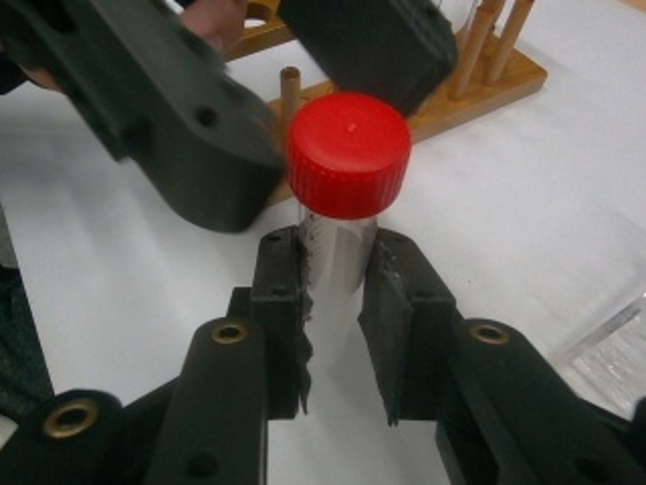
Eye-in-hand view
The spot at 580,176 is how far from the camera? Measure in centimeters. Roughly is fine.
Roughly 28 cm from the viewpoint.
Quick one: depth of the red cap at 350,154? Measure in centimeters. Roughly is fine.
The camera is 6 cm from the red cap at 350,154.
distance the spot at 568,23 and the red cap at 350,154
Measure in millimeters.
Approximately 408 mm.
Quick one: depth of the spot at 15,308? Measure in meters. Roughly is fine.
Estimated at 0.28 m.
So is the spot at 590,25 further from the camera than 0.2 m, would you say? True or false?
true
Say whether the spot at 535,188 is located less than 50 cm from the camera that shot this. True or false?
true
